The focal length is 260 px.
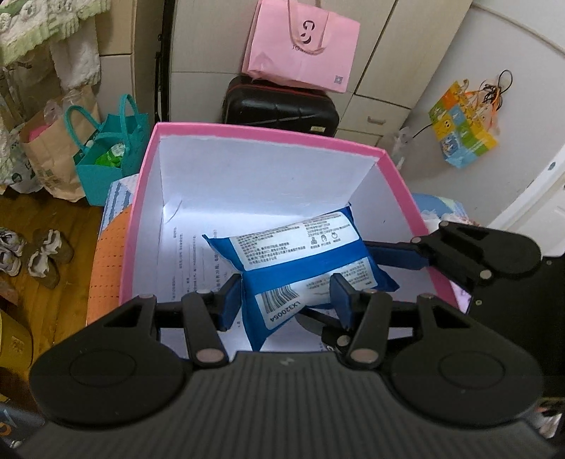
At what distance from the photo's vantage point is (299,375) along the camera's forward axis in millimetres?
51

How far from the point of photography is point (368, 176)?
0.25 meters

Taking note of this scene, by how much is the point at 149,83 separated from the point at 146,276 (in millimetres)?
1059

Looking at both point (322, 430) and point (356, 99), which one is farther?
point (356, 99)

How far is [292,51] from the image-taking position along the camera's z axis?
64.5cm

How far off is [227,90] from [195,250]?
657 millimetres

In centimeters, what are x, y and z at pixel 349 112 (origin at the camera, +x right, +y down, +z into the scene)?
(26.8, -44.7, 102.4)

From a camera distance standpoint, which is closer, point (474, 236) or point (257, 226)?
point (474, 236)

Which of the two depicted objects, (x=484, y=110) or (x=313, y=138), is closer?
(x=313, y=138)

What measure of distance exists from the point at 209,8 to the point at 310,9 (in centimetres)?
29.6

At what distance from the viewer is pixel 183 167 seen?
8.28 inches

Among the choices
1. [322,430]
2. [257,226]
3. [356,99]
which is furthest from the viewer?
[356,99]

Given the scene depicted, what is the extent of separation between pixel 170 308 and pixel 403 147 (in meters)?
1.24

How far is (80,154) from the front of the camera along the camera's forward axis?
643 mm

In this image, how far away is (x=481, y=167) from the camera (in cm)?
72.8

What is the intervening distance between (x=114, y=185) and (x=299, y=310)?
0.25 m

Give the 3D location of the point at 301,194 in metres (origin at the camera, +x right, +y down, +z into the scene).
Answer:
(0.016, -0.024, 0.265)

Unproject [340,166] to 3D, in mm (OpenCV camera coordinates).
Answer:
(51, -49, 241)

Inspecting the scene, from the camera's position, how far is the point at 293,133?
206mm

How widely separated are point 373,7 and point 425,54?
32.4 cm

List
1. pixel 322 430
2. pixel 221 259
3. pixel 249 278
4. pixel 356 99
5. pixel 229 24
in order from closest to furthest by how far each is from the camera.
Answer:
pixel 322 430 → pixel 249 278 → pixel 221 259 → pixel 229 24 → pixel 356 99

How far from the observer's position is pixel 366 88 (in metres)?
0.93

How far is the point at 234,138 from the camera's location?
0.651 ft
